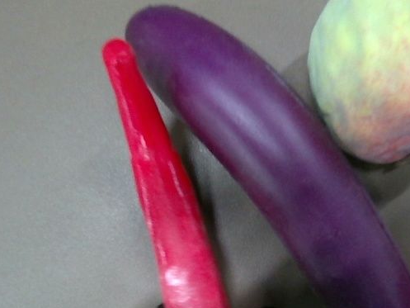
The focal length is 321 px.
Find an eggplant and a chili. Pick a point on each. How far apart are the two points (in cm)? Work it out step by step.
Eggplant: pixel (300, 206), depth ≈ 11.4 cm
Chili: pixel (173, 239), depth ≈ 13.2 cm
Gap in the image plane ≈ 5.1 cm
Depth gap = 13.2 - 11.4 = 1.8 cm
Total distance = √(gap in the image plane² + depth gap²) = √(5.1² + 1.8²) = 5.4 cm
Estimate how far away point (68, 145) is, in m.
0.15
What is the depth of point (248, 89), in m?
0.11
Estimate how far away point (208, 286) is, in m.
0.14
